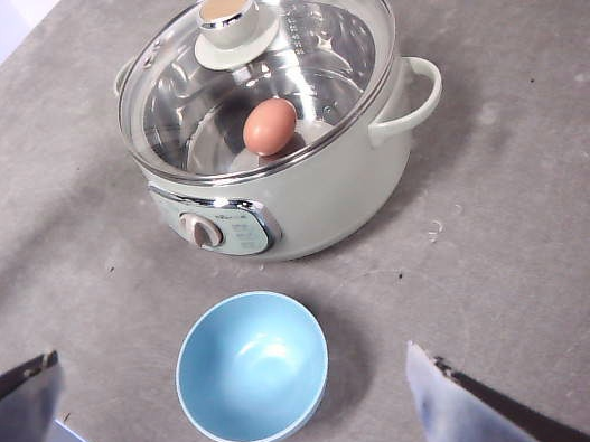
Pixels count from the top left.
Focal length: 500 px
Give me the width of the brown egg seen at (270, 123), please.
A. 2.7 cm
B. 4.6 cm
B.
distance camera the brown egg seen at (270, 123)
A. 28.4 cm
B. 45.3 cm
B.
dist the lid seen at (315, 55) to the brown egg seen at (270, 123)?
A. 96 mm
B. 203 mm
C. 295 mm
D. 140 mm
A.
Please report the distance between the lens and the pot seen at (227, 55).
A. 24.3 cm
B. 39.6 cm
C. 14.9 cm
B.
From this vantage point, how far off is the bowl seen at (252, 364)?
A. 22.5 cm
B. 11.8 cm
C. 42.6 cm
C.
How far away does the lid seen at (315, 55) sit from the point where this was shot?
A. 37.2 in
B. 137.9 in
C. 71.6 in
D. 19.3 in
D.
